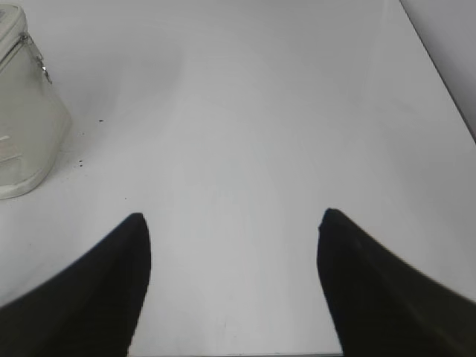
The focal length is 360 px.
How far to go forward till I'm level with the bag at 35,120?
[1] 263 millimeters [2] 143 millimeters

1

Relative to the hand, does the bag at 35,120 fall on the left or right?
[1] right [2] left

2

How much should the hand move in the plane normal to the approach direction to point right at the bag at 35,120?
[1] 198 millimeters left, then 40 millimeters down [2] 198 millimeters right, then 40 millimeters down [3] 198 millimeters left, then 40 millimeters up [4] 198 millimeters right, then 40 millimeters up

1

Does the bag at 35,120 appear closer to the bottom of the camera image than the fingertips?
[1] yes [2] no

2

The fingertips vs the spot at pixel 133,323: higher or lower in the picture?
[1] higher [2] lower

1

